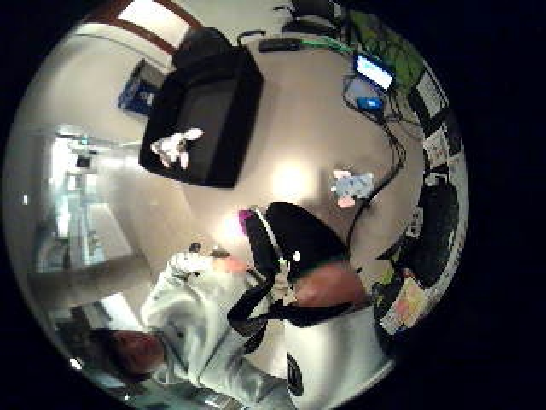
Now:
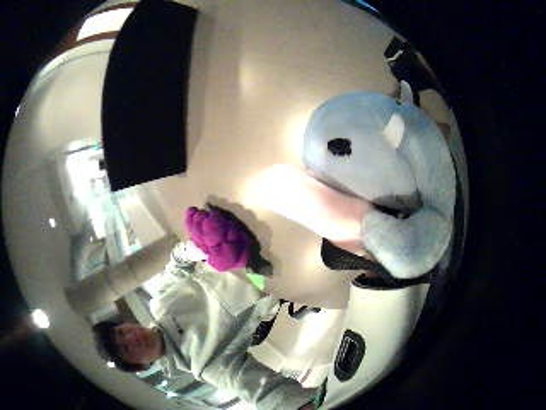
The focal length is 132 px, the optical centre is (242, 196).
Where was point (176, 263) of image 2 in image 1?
[173, 272]
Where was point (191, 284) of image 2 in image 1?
[188, 291]
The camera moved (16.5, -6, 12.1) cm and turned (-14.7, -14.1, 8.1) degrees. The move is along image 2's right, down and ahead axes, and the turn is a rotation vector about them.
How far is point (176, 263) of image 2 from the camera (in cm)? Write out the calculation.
Match in image 1: (173, 272)
Lens distortion: too large to triangulate
Depth ≈ 51.4 cm
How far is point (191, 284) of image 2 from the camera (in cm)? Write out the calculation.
Match in image 1: (188, 291)
Lens distortion: too large to triangulate
Depth ≈ 44.0 cm
